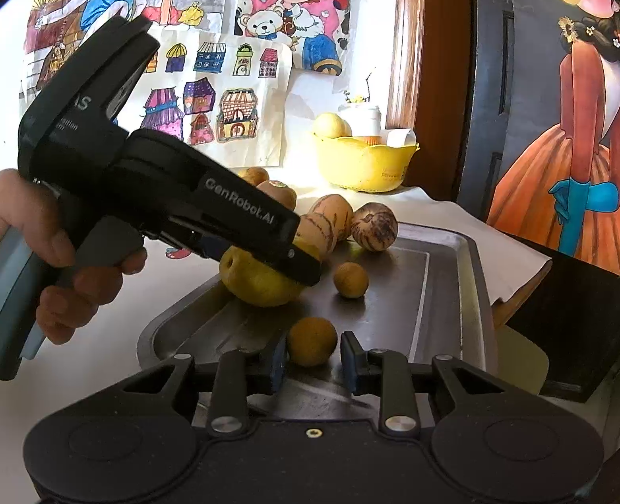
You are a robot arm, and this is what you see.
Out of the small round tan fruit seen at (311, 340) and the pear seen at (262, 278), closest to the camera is the small round tan fruit.
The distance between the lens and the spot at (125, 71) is 93 mm.
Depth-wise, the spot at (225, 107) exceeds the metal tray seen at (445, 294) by 253 mm.
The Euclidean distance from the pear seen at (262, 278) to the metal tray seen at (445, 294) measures 150 mm.
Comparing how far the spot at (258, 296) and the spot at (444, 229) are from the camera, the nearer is the spot at (258, 296).
